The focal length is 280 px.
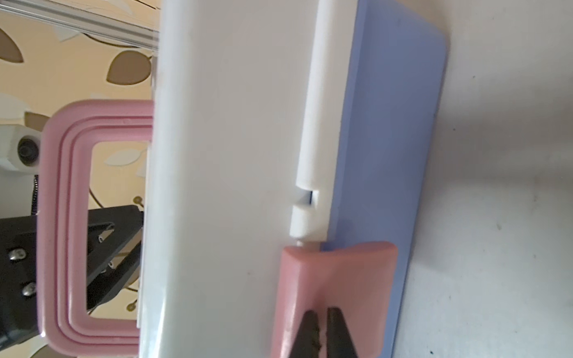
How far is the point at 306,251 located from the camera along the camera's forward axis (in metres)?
0.106

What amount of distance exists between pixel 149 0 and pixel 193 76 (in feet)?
1.936

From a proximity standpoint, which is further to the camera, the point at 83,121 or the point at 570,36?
the point at 83,121

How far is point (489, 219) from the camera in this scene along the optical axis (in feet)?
0.369

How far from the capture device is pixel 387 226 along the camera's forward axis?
13.3 cm

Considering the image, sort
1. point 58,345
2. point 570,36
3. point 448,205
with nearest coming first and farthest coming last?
point 570,36
point 448,205
point 58,345

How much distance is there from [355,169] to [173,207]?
7.1 centimetres

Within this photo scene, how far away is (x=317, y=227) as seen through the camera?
0.350 ft

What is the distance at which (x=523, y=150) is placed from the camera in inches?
3.97

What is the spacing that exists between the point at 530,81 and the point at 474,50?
0.099ft

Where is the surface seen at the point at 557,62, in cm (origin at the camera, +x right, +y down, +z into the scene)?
(10.2, -4.1, 9.0)

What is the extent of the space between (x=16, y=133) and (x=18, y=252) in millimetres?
91

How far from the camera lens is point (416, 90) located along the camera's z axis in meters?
0.125

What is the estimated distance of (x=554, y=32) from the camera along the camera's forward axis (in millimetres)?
90

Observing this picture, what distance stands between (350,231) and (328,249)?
0.052 ft

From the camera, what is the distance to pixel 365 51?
4.24 inches

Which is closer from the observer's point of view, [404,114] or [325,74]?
[325,74]

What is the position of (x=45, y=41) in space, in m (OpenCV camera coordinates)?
(-0.489, -0.267, 0.623)

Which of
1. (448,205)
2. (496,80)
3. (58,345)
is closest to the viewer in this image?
(496,80)

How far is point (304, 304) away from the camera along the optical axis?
0.327 ft

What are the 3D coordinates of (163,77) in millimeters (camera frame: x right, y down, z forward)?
(-38, -30, 91)

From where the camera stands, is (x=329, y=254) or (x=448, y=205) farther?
(x=448, y=205)

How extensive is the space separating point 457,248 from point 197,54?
135mm
